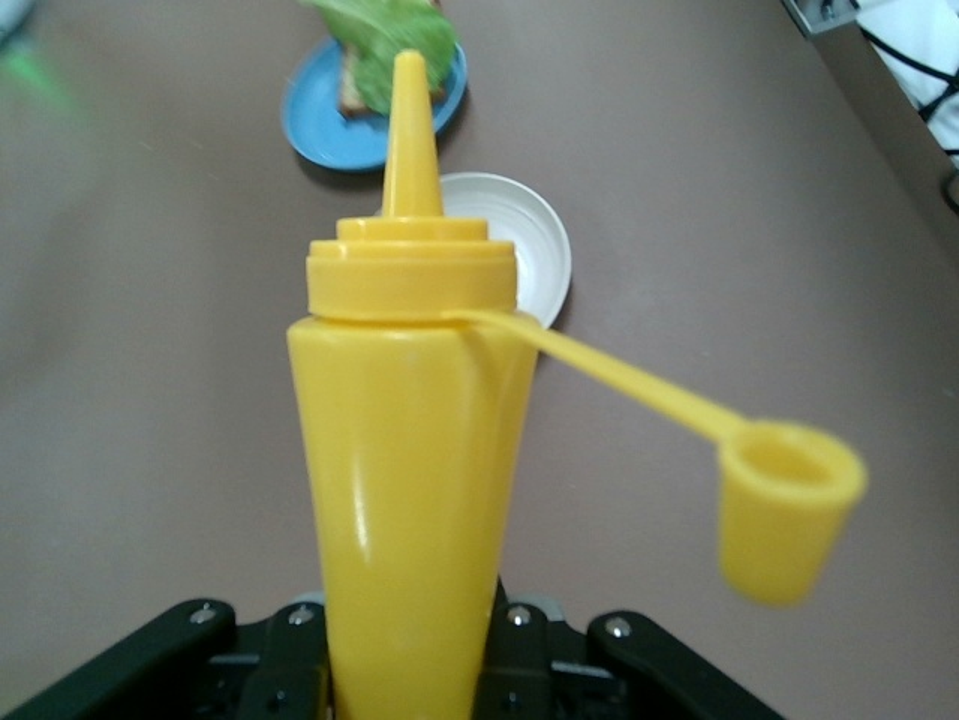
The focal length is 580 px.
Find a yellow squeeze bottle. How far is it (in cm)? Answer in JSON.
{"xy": [411, 393], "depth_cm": 9.3}
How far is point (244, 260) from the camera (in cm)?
58.5
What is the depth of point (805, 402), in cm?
41.0
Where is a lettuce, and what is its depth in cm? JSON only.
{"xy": [384, 29], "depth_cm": 56.0}
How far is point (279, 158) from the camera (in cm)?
62.4
